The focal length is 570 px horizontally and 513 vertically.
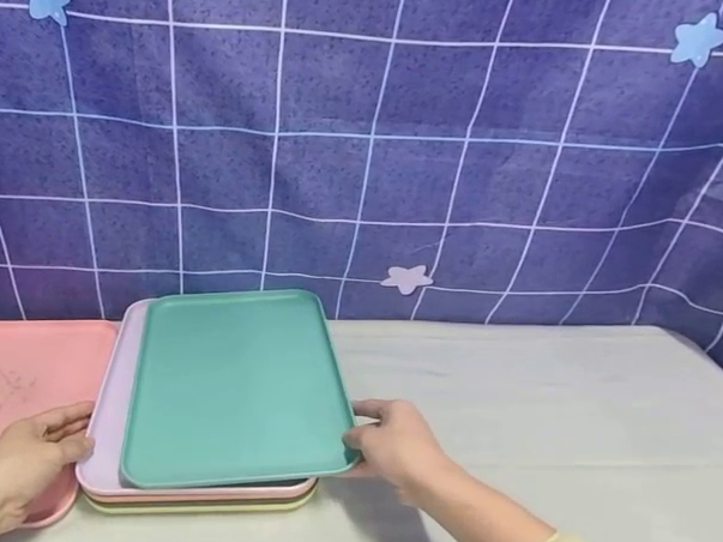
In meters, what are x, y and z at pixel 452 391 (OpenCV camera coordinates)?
(0.101, 0.152, 0.681)

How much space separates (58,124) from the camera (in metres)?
0.548

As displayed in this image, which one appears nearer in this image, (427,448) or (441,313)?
(427,448)

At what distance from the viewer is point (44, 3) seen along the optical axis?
469 millimetres

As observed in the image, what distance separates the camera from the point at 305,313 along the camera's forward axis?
2.356 ft

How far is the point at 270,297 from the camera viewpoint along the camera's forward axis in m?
0.739

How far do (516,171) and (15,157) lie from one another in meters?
0.552

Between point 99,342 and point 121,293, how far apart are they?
0.240 feet

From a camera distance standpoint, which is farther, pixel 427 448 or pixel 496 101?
pixel 496 101

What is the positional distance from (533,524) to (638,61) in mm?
496

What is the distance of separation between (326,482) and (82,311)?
1.333ft

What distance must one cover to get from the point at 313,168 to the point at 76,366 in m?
0.386

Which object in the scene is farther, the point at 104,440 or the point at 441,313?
the point at 441,313

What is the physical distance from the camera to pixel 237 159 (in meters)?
0.595

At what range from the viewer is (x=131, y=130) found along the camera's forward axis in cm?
55.9

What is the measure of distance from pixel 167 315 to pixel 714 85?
65.9 centimetres

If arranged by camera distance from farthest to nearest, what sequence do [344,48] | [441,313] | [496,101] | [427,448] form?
1. [441,313]
2. [496,101]
3. [344,48]
4. [427,448]

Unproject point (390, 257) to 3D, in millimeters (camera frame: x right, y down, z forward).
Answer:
(33, -19, 710)

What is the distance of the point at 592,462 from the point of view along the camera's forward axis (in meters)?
0.606

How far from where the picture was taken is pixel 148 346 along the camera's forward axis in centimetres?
62.8

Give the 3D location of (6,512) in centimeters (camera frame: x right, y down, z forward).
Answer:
(-26.7, 20.2, 40.5)

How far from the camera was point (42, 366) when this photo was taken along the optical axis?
2.103 ft

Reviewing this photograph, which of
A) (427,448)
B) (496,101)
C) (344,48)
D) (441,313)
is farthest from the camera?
(441,313)
